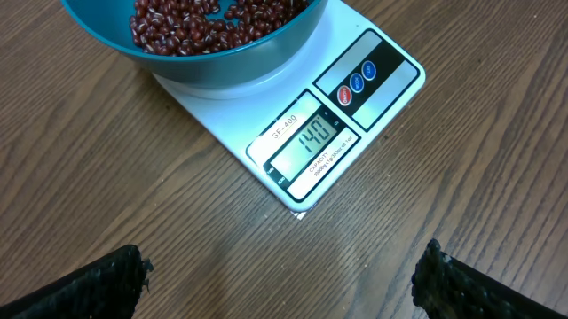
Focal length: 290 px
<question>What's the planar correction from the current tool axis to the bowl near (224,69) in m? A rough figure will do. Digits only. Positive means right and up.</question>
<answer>(-0.03, 0.05)</answer>
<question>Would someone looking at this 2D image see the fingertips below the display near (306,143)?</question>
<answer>yes</answer>
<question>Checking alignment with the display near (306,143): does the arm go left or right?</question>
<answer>right</answer>
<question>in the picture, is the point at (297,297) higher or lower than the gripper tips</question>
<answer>lower</answer>
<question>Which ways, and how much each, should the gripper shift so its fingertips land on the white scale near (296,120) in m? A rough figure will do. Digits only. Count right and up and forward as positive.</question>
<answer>(0.01, 0.00, 0.13)</answer>
